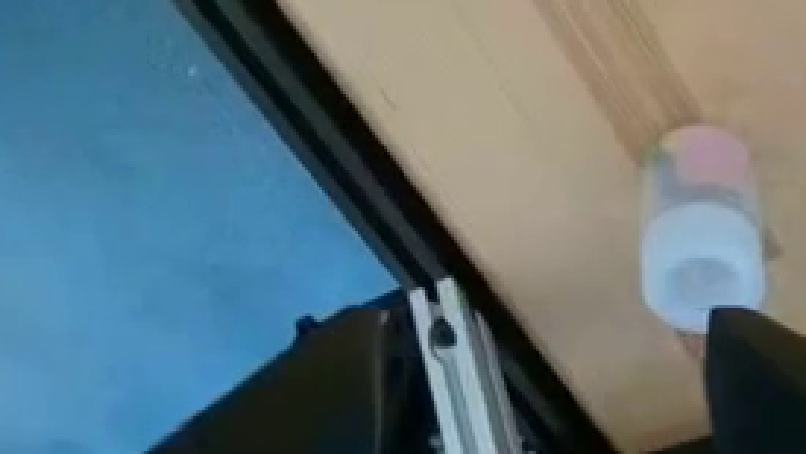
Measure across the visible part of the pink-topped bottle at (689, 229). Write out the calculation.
Physical size: about 3.2 cm
Edges: (640, 229), (760, 229)
Size in pixels = 760 - 640 = 120 px
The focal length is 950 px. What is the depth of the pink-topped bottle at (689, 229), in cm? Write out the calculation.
Distance = focal length * physical size / size in pixels = 950 * 3.2 / 120 = 25.3 cm
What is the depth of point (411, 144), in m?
0.32
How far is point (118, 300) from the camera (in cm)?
156.2
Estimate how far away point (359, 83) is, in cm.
31.0
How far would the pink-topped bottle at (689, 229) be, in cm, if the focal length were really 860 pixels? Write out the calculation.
Distance = focal length * physical size / size in pixels = 860 * 3.2 / 120 = 22.9 cm
